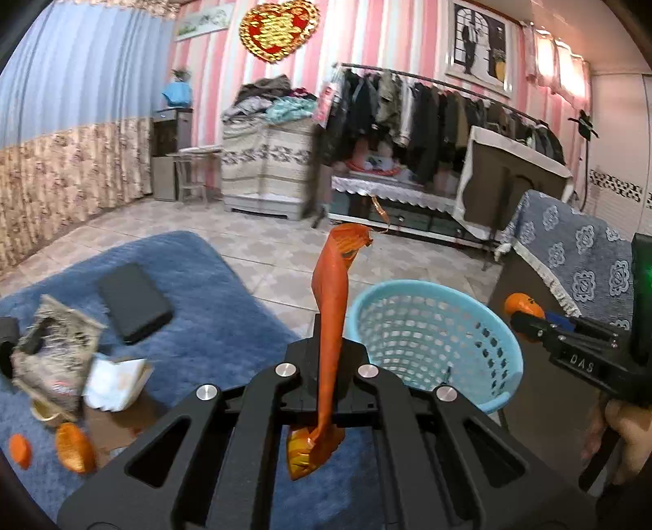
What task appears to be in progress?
Picking up an orange wrapper, possibly to tidy up.

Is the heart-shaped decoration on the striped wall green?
No, it is red and gold.

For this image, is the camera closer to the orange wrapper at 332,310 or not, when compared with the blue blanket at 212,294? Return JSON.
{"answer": true}

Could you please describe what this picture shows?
A gripper holds an orange wrapper above a bed or similar surface with a blue cover and scattered items, in a room with a light blue basket, a rack of clothes and pink striped walls.

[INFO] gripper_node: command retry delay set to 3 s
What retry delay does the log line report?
3 s

